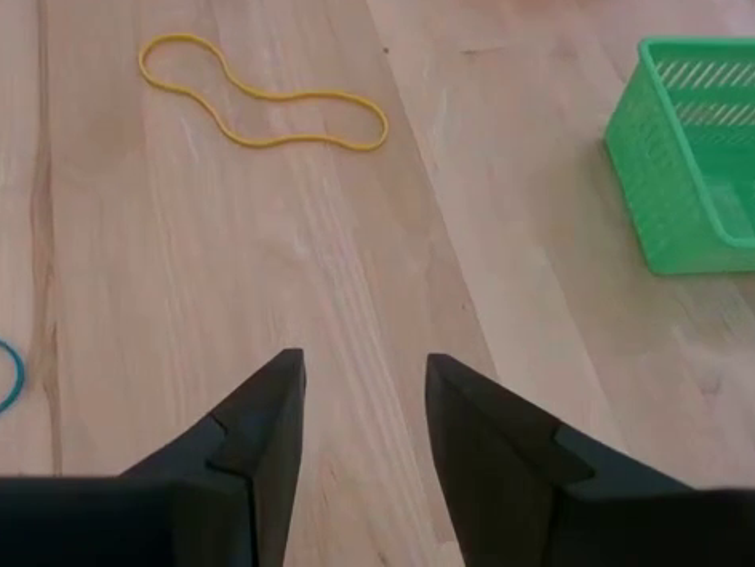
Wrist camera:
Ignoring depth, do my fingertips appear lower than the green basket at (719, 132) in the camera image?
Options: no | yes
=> yes
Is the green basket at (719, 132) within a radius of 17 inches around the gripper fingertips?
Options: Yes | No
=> Yes
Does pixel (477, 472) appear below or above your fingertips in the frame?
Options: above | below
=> below
